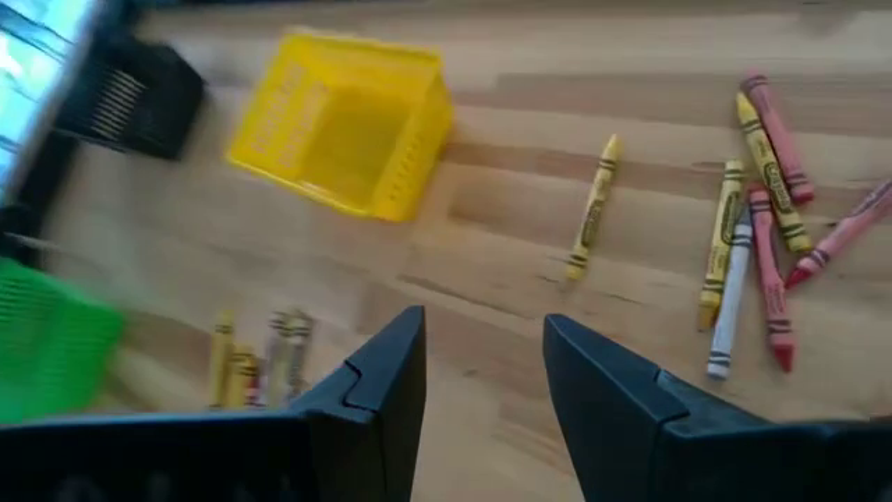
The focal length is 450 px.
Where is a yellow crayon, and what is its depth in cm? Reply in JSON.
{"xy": [795, 234], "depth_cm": 22.0}
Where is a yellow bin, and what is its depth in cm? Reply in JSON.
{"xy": [349, 117], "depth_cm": 36.7}
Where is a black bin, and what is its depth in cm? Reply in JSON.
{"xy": [109, 103], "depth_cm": 50.0}
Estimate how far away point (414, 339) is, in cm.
8.5
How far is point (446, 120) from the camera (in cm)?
31.3
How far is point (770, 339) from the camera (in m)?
0.22
